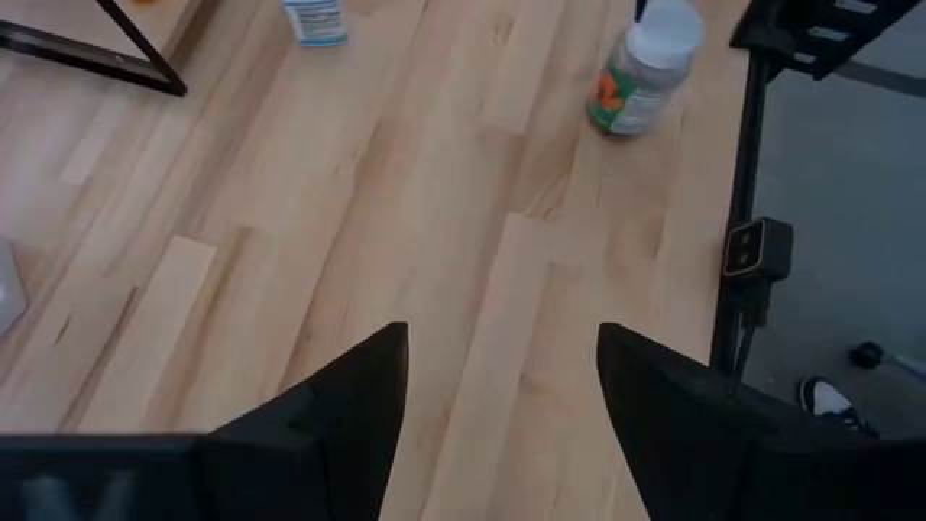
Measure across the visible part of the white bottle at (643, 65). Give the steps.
Actual span ≈ 5.8 cm
Edge pixels: (615, 46), (676, 88)
Span in the image = sqrt((676 - 615)^2 + (88 - 46)^2) = 74 px
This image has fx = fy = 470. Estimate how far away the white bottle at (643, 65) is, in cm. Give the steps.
Distance from the camera = focal length * actual span / span in the image = 470 * 5.8 / 74 = 36.8 cm
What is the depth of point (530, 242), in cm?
41.5
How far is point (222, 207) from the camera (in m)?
0.41
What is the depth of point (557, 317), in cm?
39.9
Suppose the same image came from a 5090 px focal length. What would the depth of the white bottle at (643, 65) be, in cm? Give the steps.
Distance from the camera = focal length * actual span / span in the image = 5090 * 5.8 / 74 = 398.9 cm
